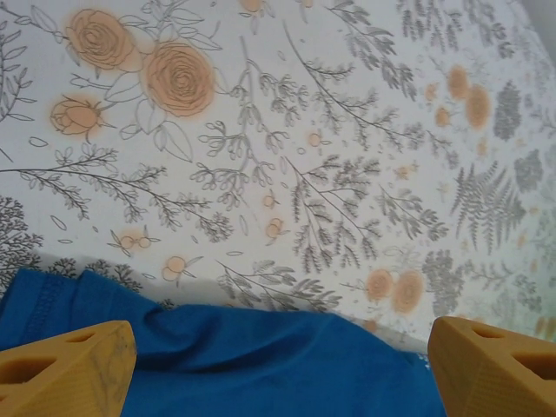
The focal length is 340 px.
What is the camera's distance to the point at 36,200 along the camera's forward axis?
0.525 feet

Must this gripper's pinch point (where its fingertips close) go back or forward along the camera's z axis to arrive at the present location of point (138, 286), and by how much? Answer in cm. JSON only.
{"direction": "forward", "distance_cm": 9.6}

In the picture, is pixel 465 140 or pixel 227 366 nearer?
pixel 227 366

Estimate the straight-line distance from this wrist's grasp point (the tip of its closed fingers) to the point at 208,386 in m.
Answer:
0.123

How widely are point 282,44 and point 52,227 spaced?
0.552 feet

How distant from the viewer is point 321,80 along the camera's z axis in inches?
9.25

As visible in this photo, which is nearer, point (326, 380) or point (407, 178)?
point (326, 380)

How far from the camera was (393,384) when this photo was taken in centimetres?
29.4

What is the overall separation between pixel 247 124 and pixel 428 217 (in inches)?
7.90

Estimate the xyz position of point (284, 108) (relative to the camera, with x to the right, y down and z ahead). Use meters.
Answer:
(0.007, -0.066, 0.223)

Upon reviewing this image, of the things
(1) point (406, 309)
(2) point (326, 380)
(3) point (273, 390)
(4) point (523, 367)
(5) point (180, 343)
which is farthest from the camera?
(1) point (406, 309)

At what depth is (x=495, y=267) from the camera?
1.290ft

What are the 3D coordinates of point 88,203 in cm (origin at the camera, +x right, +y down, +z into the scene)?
(-9.4, -0.2, 17.1)

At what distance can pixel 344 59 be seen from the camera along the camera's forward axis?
243 mm

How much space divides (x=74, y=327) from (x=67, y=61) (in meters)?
0.128

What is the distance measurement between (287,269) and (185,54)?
5.90 inches

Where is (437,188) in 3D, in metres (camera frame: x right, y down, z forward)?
(0.152, -0.019, 0.318)

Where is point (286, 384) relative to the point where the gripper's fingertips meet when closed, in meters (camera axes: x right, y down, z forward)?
(0.006, 0.085, 0.138)

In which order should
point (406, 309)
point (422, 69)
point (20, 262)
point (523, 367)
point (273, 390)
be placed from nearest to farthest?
point (523, 367)
point (20, 262)
point (273, 390)
point (422, 69)
point (406, 309)

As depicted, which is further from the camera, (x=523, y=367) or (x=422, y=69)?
(x=422, y=69)

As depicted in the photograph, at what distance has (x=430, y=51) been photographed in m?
0.289

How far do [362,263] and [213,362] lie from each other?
14.3 cm

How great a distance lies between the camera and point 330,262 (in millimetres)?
260

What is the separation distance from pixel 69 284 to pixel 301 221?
0.471 feet

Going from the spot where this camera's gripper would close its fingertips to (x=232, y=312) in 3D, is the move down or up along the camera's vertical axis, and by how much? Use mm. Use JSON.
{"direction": "down", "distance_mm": 28}

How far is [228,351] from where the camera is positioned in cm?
20.1

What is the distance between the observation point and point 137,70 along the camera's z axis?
0.175 metres
